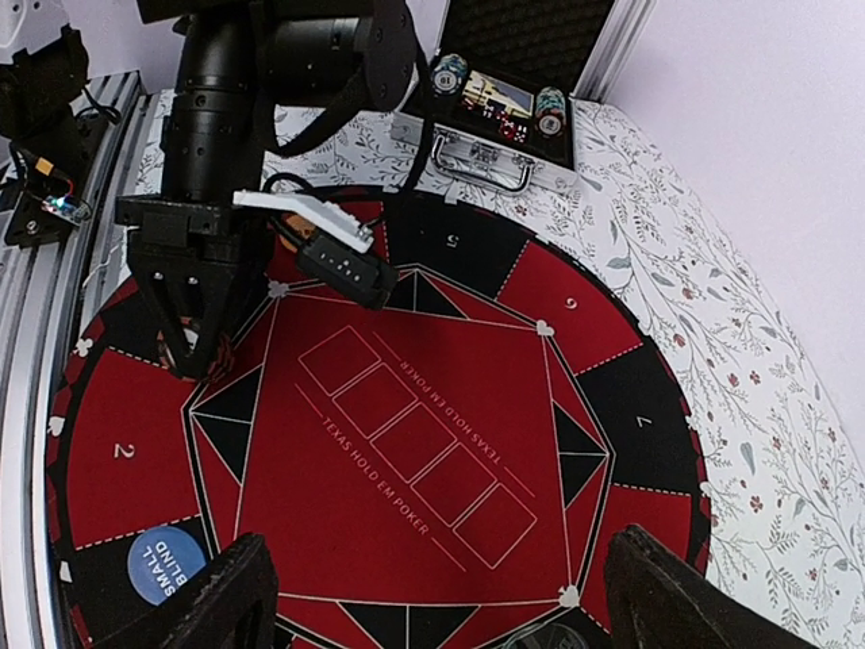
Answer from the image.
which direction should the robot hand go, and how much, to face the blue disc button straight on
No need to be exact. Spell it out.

Left by fifteen centimetres; down by twelve centimetres

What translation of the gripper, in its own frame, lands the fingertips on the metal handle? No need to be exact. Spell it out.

Right by five centimetres; up by two centimetres; forward by forty centimetres

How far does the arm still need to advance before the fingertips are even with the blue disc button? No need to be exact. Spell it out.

Six centimetres

